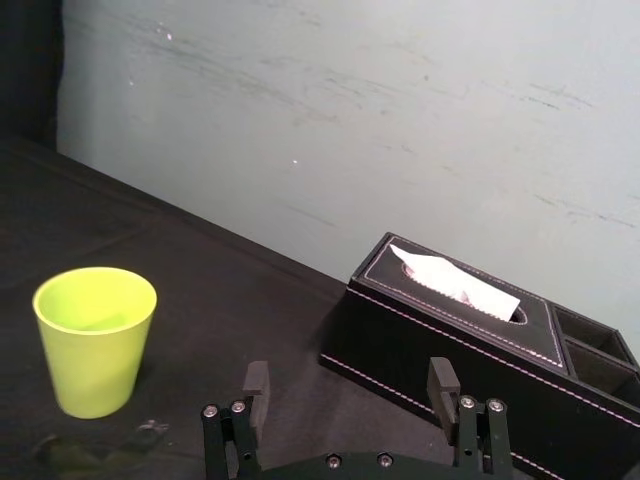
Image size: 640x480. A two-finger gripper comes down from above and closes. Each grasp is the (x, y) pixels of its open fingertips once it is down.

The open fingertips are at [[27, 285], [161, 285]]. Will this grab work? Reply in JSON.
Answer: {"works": false, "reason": "misses"}

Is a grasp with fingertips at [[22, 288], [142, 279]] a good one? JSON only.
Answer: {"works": false, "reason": "misses"}

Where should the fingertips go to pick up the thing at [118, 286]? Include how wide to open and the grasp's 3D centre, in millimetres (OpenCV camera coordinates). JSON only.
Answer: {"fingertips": [[13, 339], [169, 328]], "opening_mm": 85, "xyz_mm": [-141, 55, 245]}

